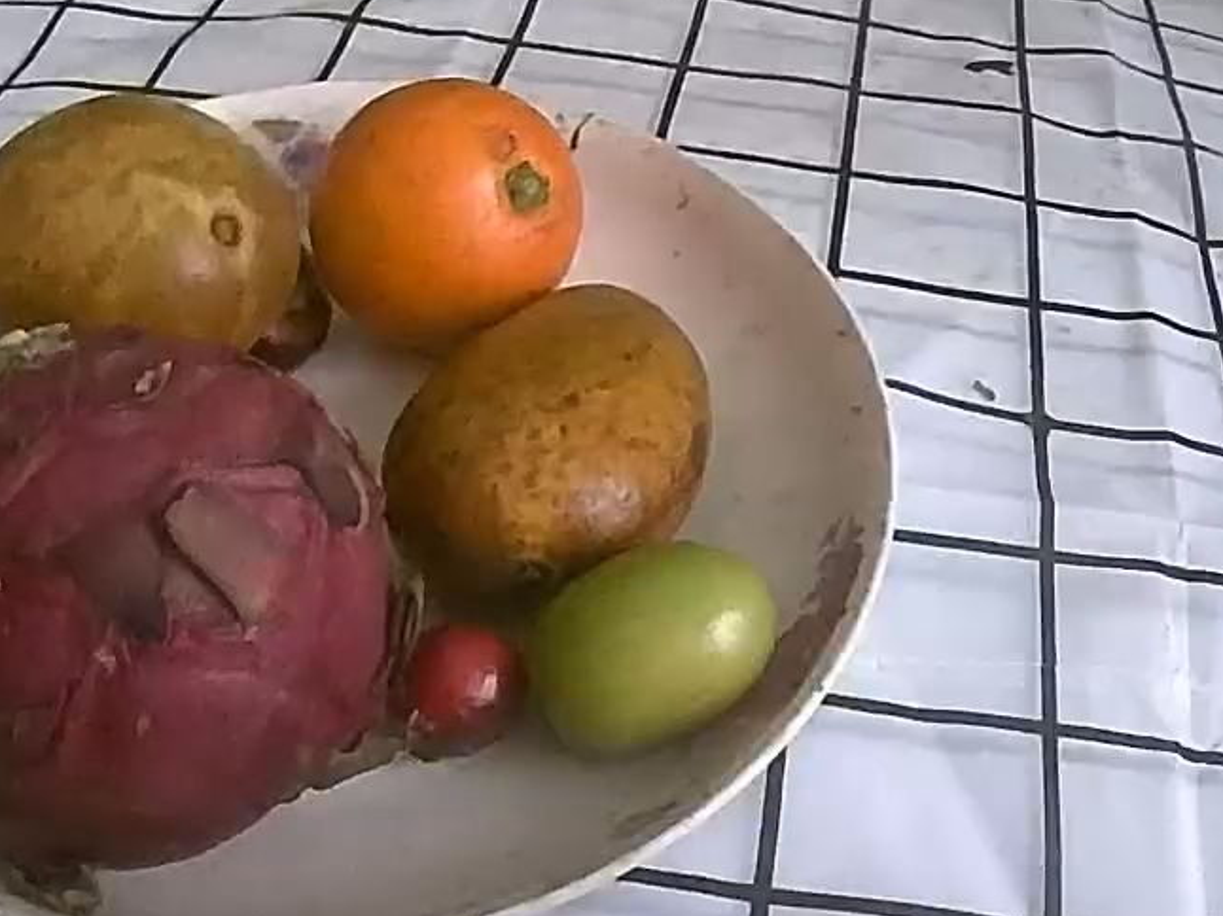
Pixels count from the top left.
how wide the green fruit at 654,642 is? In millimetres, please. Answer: Looks like 28 millimetres.
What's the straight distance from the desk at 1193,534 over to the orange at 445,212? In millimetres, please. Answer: Looks like 155 millimetres.
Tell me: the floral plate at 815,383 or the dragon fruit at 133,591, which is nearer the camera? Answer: Closer: the dragon fruit
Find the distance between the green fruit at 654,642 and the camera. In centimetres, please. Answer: Looks like 20.3 centimetres.
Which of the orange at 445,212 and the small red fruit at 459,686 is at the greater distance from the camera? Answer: the orange
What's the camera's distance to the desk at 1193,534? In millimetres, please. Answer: Roughly 274 millimetres from the viewpoint.
